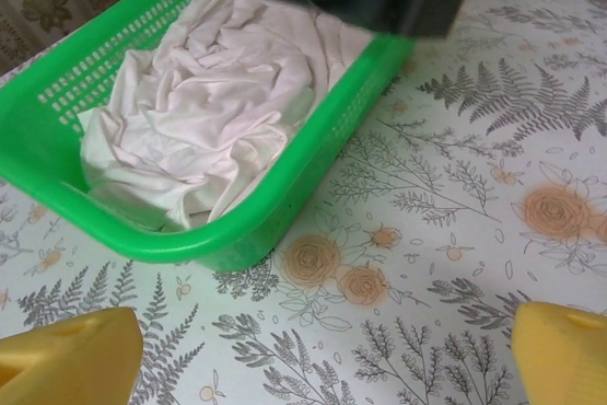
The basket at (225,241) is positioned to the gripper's left.
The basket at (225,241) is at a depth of 8.2 in.
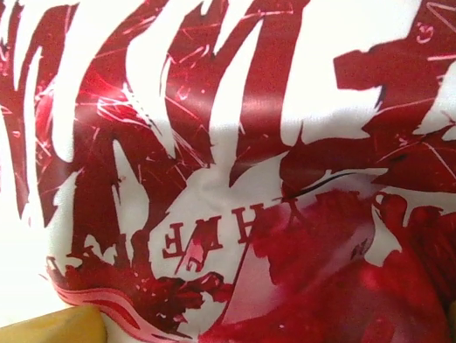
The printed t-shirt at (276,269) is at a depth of 3.3 in.
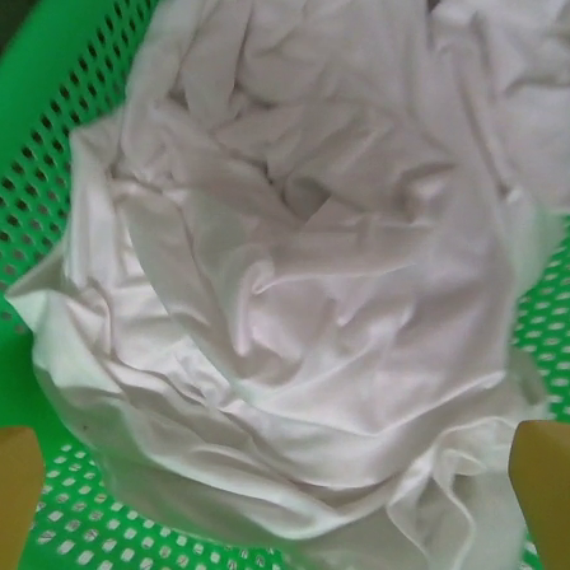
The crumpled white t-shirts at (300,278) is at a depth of 7.2 in.
